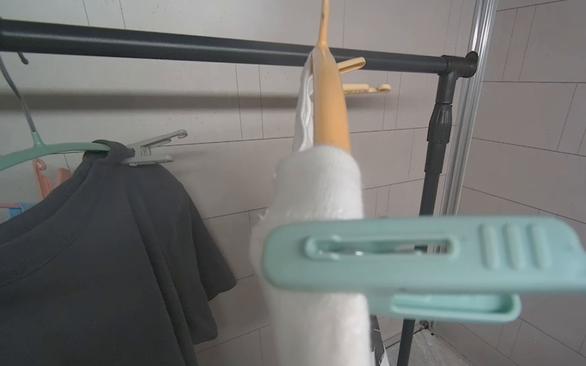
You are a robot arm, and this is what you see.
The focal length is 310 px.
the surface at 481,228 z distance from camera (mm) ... 53
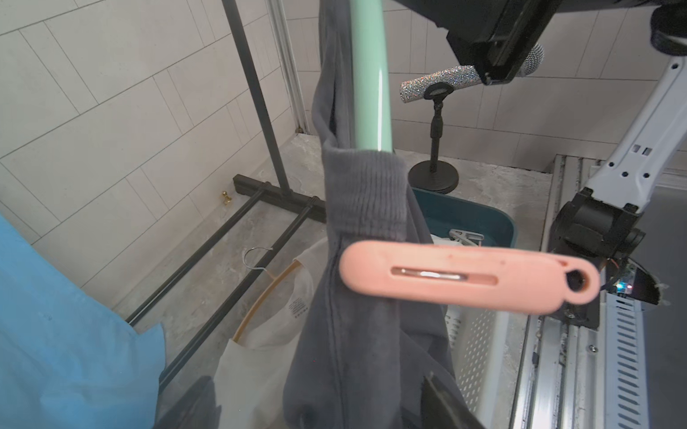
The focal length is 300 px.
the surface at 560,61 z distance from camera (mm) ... 622
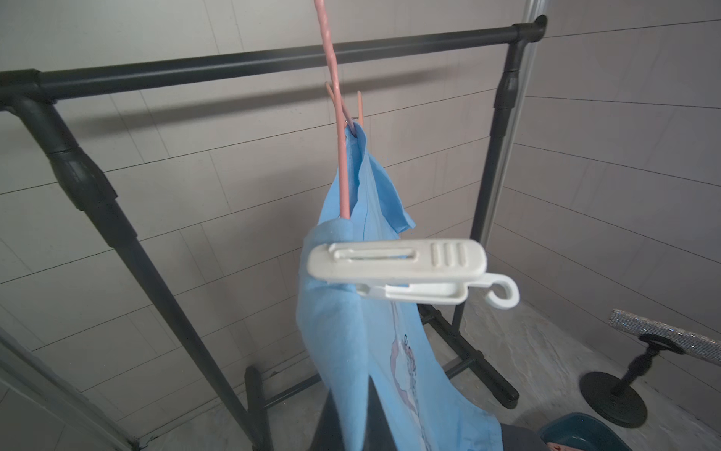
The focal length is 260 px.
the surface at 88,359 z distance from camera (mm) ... 491
